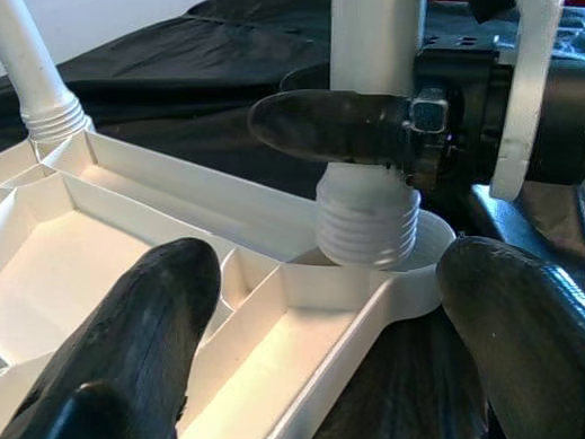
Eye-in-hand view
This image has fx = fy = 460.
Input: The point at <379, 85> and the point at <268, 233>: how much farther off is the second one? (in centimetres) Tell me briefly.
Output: Roughly 11.1 centimeters.
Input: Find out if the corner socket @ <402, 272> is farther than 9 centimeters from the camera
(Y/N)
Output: Y
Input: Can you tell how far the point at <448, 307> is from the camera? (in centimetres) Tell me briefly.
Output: The point at <448, 307> sits about 9.9 centimeters away.
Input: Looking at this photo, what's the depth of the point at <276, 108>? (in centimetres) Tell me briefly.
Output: About 16.3 centimeters.
